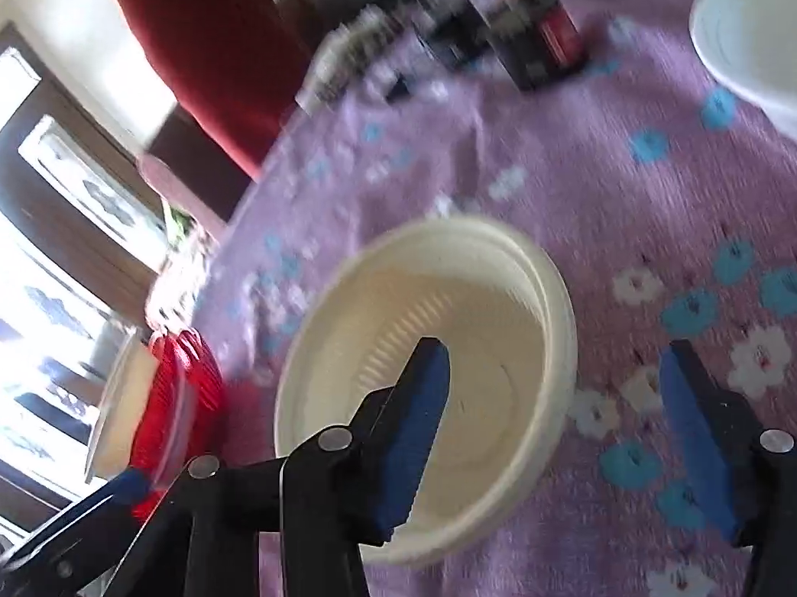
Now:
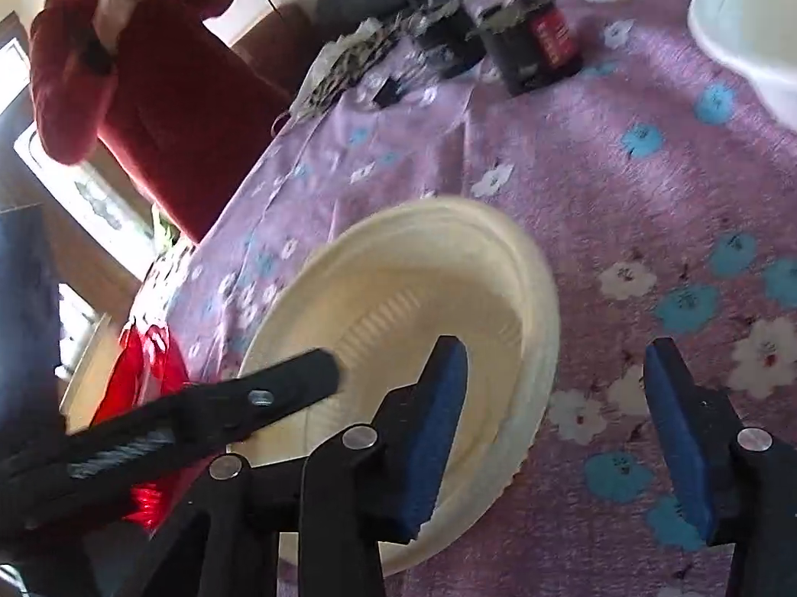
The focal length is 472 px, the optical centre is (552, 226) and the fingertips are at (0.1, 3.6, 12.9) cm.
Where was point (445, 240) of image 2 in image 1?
[465, 253]
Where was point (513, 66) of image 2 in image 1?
[520, 62]
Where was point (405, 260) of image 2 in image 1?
[430, 274]
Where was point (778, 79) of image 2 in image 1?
[775, 105]
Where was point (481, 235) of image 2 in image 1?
[499, 248]
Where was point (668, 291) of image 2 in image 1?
[673, 296]
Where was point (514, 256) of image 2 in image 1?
[531, 267]
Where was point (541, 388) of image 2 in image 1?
[562, 389]
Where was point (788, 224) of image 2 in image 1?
[784, 234]
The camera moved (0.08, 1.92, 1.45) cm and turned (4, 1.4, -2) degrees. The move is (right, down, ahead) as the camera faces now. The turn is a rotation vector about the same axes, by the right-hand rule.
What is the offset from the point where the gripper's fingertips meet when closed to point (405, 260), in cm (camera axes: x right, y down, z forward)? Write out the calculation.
Match in image 1: (430, 274)
Lens distortion: small
Without the rotation = (430, 274) rotated by (-4, -1.4, 2) degrees = (414, 303)
Disparity in y = 303 − 260 = 43 px
Pixels from centre = 303 − 226 = 77 px
Depth = (focal length × move down − pixels from centre × move ahead) ÷ disparity = (472 × 1.92 − 77 × 1.45) ÷ 43 = (906.24 − 111.65) ÷ 43 = 794.59 ÷ 43 = 18.5 cm
Right of the camera ≈ -6.0 cm
Down from the camera ≈ 1.4 cm
Offset = (right, down, depth) − fingertips = (-6.0, 1.4, 18.5) − (0.1, 3.6, 12.9) = (-6.1, -2.2, 5.6) cm
Would closing now pinch that exact spot? no
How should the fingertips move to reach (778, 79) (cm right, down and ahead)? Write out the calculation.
Match in image 1: (775, 105)
Lens distortion: too large to triangulate
Depth ≈ 13.3 cm
Right of the camera ≈ 7.2 cm
Down from the camera ≈ -4.7 cm
Offset = (right, down, depth) − fingertips = (7.2, -4.7, 13.3) − (0.1, 3.6, 12.9) = (7.1, -8.3, 0.4) cm
Would closing now pinch that exact spot? no
